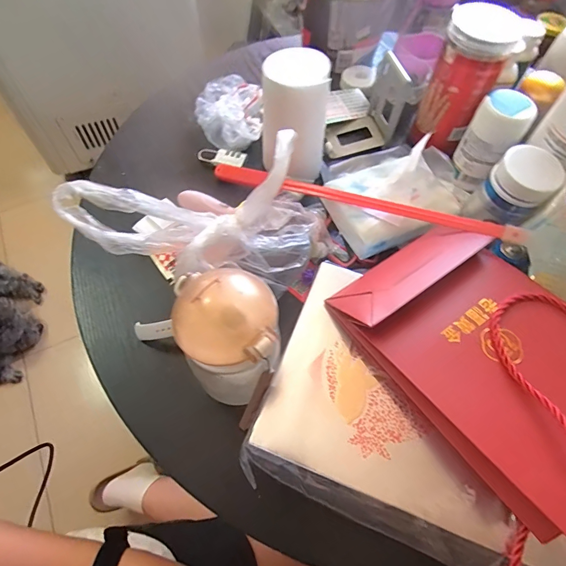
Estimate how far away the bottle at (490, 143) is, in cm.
43.2
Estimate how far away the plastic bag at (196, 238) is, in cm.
31.0
